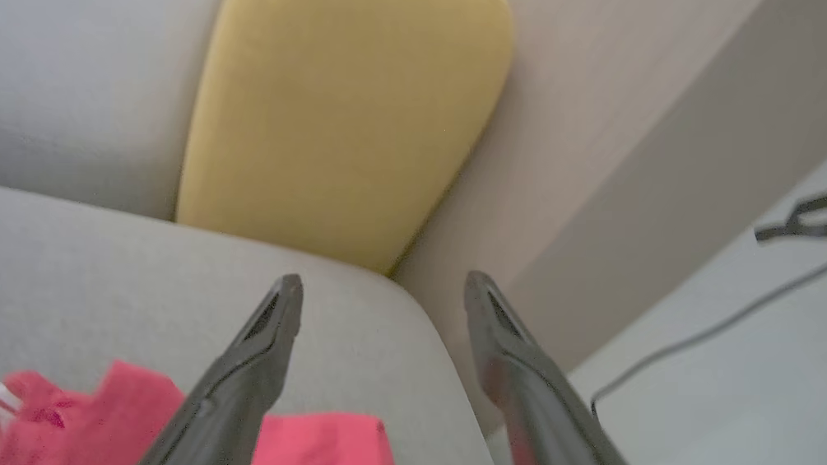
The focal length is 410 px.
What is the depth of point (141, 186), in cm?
51.4
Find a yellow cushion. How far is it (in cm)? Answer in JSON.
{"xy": [362, 41], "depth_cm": 39.6}
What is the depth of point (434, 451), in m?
0.309
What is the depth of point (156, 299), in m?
0.297
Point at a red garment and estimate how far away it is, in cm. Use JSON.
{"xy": [66, 438], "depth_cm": 17.1}
